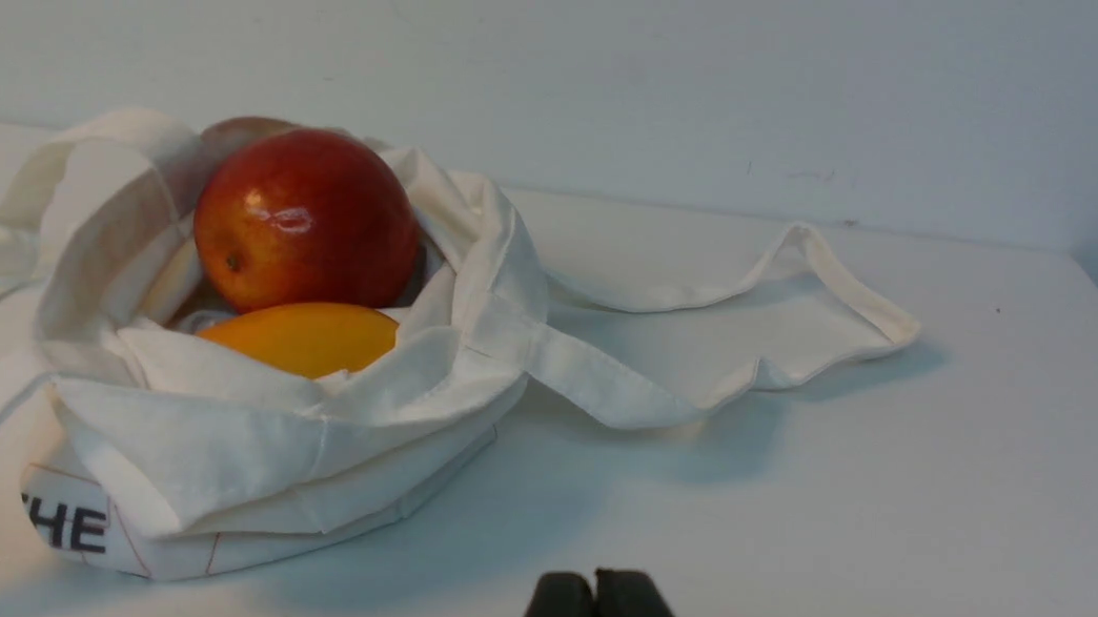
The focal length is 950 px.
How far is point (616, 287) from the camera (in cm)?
50.0
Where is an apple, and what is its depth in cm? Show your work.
Location: (307, 232)
Opposite edges: (193, 222), (414, 214)
Span in the image = sqrt((414 - 193)**2 + (222 - 214)**2) = 221 px
Real span ~ 8.4 cm
Distance = focal length * real span / span in the image = 950 * 8.4 / 221 = 36.1 cm
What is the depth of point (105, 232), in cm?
33.5
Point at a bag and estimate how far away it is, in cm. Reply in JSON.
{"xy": [219, 464], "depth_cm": 26.6}
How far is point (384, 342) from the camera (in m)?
0.34
